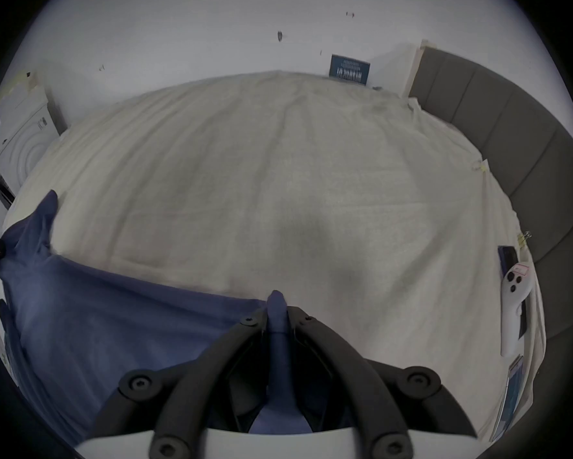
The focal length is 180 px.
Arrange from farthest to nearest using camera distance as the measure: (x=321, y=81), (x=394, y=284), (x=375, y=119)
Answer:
(x=321, y=81) > (x=375, y=119) > (x=394, y=284)

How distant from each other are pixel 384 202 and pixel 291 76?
0.63m

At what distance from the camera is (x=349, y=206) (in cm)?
18.9

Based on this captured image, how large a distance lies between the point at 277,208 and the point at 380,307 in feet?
0.44

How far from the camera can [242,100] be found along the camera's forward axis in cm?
34.3

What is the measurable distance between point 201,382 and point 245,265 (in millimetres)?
112

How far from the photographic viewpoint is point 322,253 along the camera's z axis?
0.16m

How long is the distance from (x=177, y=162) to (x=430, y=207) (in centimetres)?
34.9

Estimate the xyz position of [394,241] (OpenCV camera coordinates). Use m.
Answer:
(0.111, 0.012, 0.169)

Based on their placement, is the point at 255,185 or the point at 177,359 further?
the point at 255,185

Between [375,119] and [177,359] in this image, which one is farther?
[375,119]

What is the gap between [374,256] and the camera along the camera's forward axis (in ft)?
0.53

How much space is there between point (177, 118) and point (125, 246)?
29.6cm

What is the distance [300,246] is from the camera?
0.536 ft

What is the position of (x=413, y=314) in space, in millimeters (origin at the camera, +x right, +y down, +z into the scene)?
(118, 78, 131)

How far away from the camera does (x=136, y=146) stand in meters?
0.24

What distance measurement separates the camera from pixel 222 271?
5.81 inches

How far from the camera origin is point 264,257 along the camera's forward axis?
0.513 feet

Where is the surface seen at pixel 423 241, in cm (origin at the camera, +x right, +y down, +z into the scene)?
(15.3, 1.4, 16.8)

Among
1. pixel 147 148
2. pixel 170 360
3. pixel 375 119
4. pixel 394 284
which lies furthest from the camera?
pixel 375 119

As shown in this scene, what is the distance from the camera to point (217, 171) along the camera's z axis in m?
0.21

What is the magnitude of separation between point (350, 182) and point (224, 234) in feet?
0.51

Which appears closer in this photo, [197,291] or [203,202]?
[197,291]
